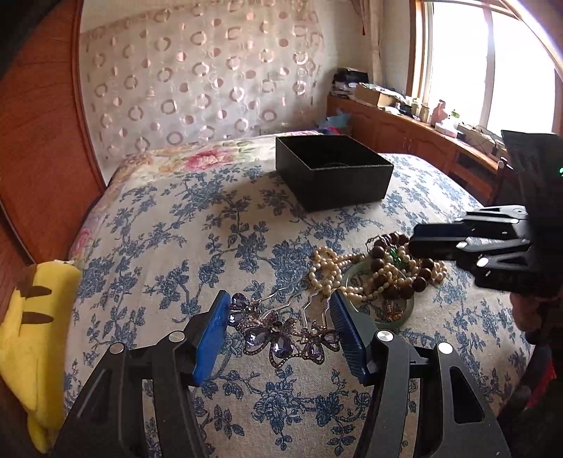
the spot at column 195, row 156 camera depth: 1113 millimeters
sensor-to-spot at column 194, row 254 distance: 208 millimeters
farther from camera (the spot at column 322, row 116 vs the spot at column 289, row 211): The spot at column 322, row 116
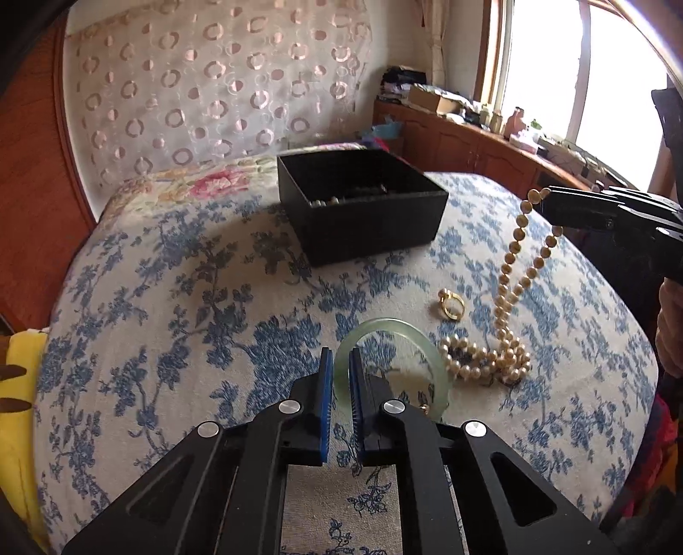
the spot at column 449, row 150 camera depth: 1381 millimeters
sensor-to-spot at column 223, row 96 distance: 1340 millimeters
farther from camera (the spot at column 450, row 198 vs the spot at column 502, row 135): The spot at column 502, row 135
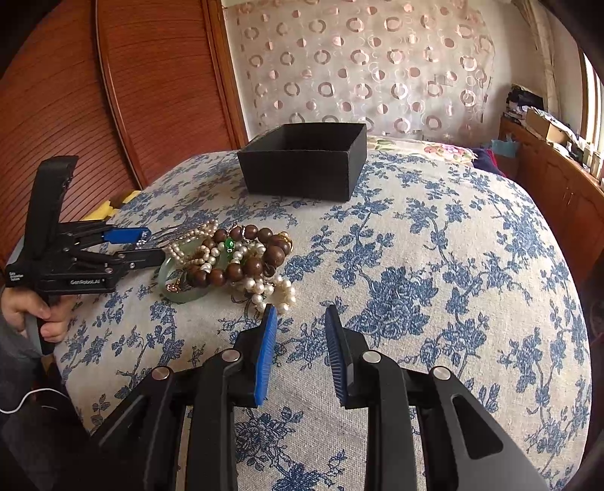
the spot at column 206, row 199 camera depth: 293 millimeters
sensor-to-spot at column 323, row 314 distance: 149 millimeters
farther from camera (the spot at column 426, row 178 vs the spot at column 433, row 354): The spot at column 426, row 178
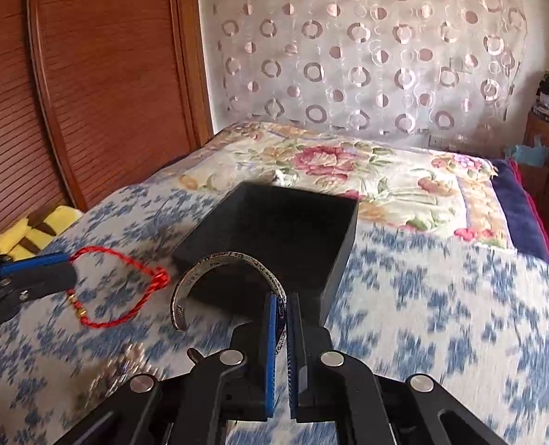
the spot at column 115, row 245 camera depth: 332 millimeters
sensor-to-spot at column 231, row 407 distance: 62 millimeters
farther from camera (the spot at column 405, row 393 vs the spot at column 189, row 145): The spot at column 189, row 145
